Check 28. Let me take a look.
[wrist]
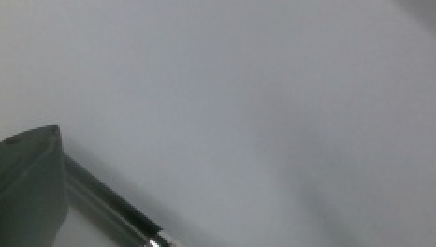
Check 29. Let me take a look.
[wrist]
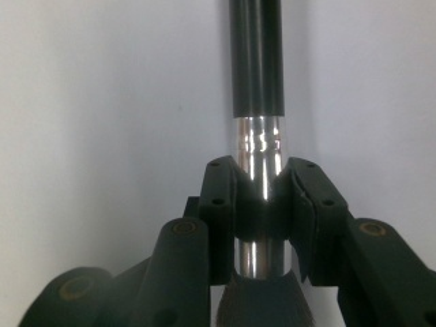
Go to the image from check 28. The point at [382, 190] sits 17 cm from the camera.
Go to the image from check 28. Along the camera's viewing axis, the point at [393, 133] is 18 cm out.
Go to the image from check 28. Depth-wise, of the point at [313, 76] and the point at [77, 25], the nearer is the point at [313, 76].
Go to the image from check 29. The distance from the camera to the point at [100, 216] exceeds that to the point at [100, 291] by 7 cm.
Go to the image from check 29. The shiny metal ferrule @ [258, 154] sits 8 cm from the camera.
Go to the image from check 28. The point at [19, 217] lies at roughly 7 cm from the camera.
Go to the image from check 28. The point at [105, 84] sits 21 cm from the camera.
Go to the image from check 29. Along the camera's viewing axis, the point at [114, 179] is 12 cm out.
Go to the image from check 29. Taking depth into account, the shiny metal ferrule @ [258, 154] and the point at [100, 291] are 5 cm apart.
